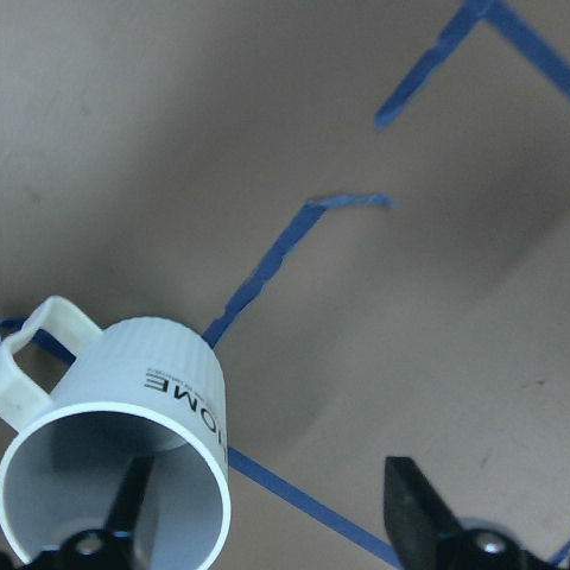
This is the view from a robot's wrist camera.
fingertips—the cup at pixel 141,392 distance? In cm, please. Round it.
=> Approx. 8 centimeters.
